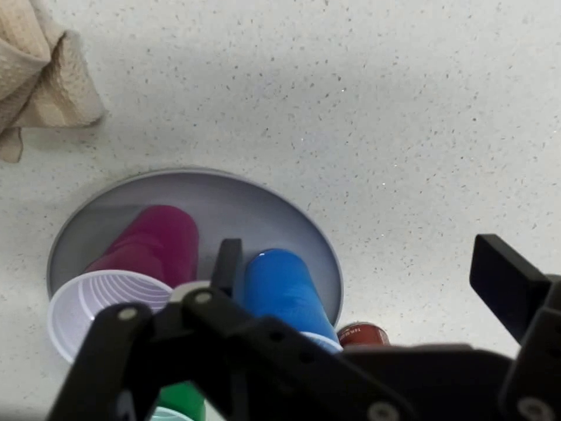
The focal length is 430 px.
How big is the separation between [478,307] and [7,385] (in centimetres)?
50.3

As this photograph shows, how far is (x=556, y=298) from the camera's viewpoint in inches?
4.28

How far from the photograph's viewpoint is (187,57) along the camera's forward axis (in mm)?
300

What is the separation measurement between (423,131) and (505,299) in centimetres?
21.8

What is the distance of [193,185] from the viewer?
1.124ft

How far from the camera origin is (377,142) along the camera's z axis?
0.34 metres

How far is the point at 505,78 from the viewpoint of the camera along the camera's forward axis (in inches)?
12.42

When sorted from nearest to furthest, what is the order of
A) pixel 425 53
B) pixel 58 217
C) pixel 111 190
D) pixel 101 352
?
pixel 101 352 → pixel 425 53 → pixel 111 190 → pixel 58 217

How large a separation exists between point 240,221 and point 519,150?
235 mm

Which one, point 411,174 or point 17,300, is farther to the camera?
point 17,300

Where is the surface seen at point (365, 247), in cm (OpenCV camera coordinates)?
(7.7, 3.4, 38.8)

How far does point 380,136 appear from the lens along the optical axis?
33.5cm

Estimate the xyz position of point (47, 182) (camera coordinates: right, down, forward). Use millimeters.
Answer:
(-189, -23, 344)

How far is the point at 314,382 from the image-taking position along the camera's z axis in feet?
0.25

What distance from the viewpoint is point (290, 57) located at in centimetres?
30.2

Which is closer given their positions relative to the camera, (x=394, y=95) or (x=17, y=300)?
(x=394, y=95)

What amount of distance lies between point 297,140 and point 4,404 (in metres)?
0.44

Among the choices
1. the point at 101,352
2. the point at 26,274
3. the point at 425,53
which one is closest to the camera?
the point at 101,352

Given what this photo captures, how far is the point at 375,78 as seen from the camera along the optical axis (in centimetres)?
31.2

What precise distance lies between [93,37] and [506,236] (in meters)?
0.38

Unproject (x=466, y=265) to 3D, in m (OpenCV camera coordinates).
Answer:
(0.174, 0.052, 0.403)

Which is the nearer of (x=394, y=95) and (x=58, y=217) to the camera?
(x=394, y=95)

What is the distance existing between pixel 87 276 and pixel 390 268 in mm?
265
